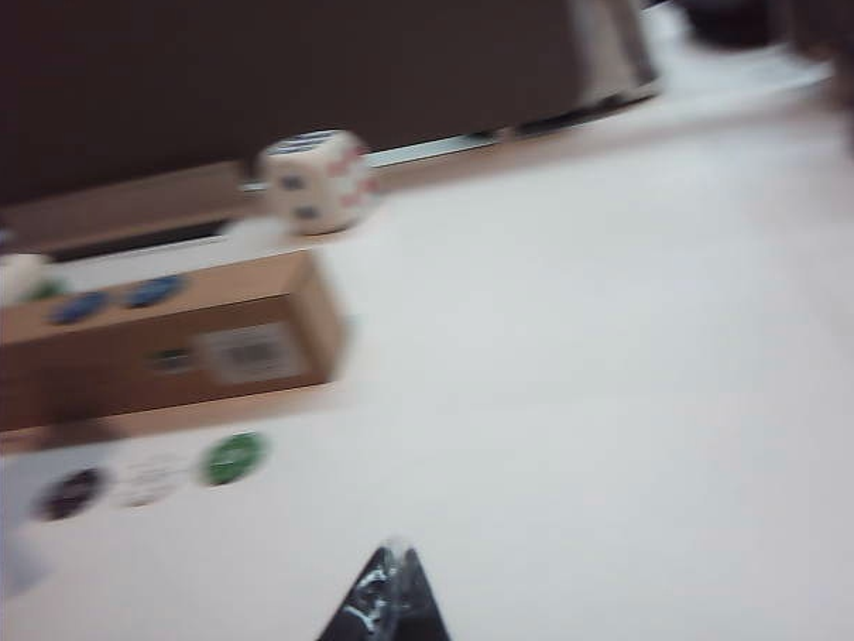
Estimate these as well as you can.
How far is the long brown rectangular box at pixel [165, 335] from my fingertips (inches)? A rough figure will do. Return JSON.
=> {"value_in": 14}
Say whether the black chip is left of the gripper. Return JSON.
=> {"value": true}
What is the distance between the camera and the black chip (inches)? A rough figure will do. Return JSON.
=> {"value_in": 15}
